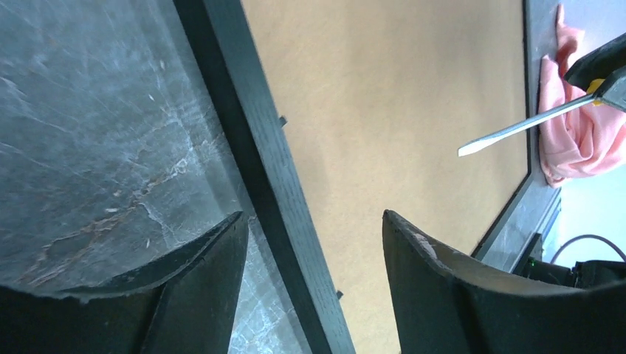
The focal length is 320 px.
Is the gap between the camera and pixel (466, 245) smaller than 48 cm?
yes
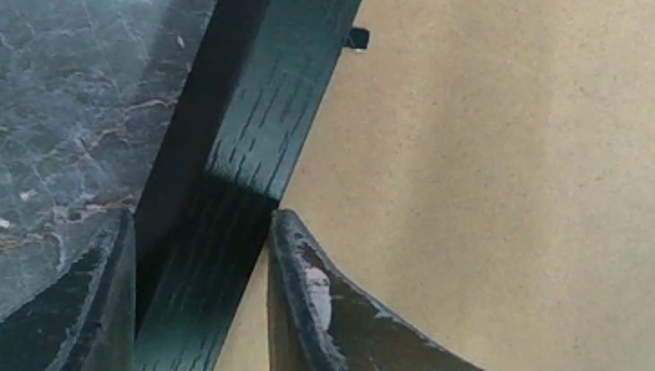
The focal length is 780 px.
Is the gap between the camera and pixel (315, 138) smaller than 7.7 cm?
no
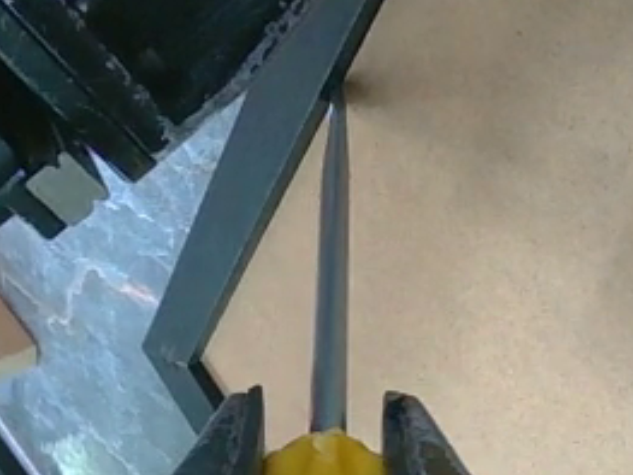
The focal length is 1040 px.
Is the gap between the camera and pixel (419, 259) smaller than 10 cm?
no
